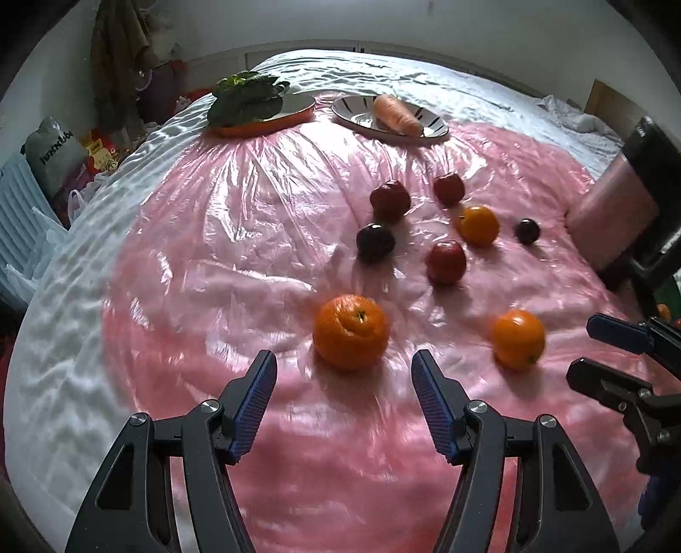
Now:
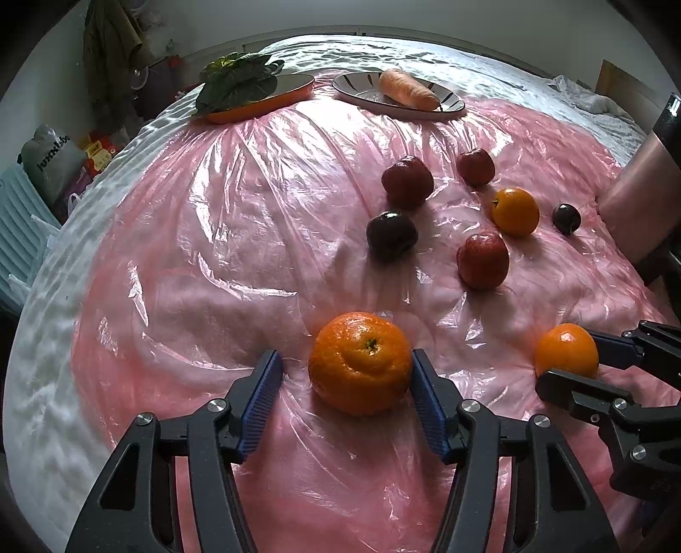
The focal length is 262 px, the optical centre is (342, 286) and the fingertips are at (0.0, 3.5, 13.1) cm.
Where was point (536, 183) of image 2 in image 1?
[503, 201]
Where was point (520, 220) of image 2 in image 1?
[482, 232]
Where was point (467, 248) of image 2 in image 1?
[433, 253]
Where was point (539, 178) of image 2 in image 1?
[506, 196]
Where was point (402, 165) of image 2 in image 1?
[386, 188]
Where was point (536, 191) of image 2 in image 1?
[502, 208]
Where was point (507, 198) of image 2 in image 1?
[471, 214]
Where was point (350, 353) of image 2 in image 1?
[345, 319]
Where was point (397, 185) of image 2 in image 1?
[381, 204]
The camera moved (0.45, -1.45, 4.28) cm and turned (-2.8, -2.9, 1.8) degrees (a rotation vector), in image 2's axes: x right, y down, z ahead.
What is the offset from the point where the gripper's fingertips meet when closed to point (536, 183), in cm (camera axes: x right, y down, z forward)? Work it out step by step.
In image 1: (503, 201)
Lens distortion: too large to triangulate
Depth by eye ~ 18.5 cm
Right of the camera ~ 18.7 cm
Down from the camera ~ -9.9 cm
Offset = (right, down, depth) - fingertips = (18.7, -9.9, 18.5) - (0.0, 3.5, 13.1) = (18.7, -13.4, 5.4) cm
Between the fingers? no
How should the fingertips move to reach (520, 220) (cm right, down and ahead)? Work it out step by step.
In image 1: (482, 232)
Lens distortion: too large to triangulate
Depth by eye ~ 14.9 cm
Right of the camera ~ 12.6 cm
Down from the camera ~ -4.6 cm
Offset = (right, down, depth) - fingertips = (12.6, -4.6, 14.9) - (0.0, 3.5, 13.1) = (12.6, -8.1, 1.8) cm
Between the fingers? no
